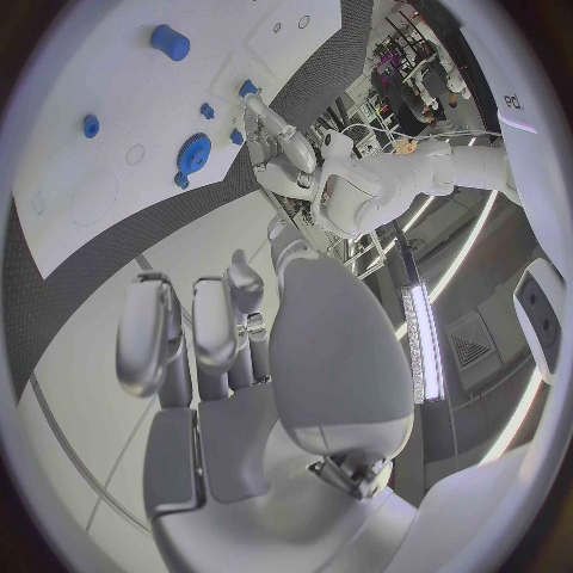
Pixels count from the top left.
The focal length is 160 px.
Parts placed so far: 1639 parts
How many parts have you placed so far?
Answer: I have placed 1639 parts so far.
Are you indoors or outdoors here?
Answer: Indoors
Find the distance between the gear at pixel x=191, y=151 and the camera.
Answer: 18.4 centimetres.
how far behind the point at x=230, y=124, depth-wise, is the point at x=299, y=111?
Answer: 14.1 centimetres.
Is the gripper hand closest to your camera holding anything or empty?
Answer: Empty
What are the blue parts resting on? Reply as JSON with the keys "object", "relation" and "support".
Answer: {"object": "blue parts", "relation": "on", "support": "white sheet"}
